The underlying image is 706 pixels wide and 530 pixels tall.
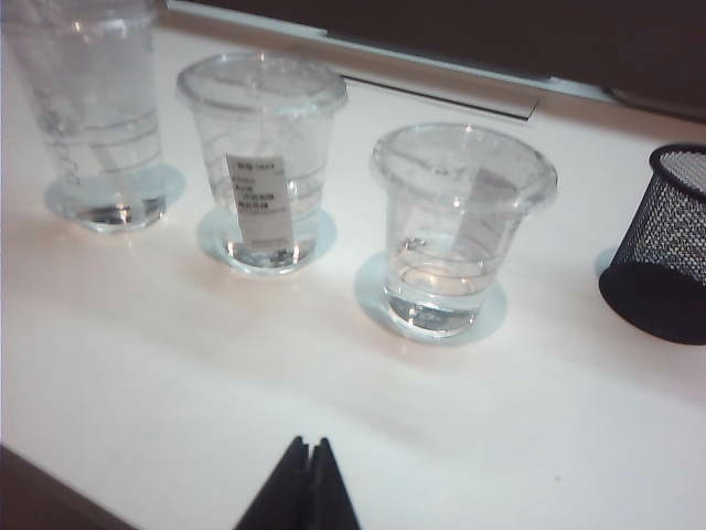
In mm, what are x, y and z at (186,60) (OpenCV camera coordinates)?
(-232, -274, 680)

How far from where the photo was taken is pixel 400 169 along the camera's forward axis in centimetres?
24.7

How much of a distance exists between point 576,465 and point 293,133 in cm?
21.8

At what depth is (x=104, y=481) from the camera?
0.218 meters

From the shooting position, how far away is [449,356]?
292 millimetres

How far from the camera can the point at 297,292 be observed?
325 mm

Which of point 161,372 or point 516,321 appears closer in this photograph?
point 161,372

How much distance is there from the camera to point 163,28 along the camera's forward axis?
79.6 centimetres

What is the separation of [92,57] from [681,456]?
376 millimetres

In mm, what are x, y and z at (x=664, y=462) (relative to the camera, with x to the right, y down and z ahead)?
(151, 98, 248)

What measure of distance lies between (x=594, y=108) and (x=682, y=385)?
470mm

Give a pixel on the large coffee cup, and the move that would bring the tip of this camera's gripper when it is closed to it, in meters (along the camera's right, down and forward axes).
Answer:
(94, 109), offset (-0.149, -0.129, 0.205)

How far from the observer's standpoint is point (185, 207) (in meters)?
0.395

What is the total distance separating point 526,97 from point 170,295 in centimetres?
54.7

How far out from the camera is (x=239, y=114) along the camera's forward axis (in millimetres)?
258

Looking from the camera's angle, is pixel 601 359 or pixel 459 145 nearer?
pixel 459 145

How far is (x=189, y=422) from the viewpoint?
0.801 feet
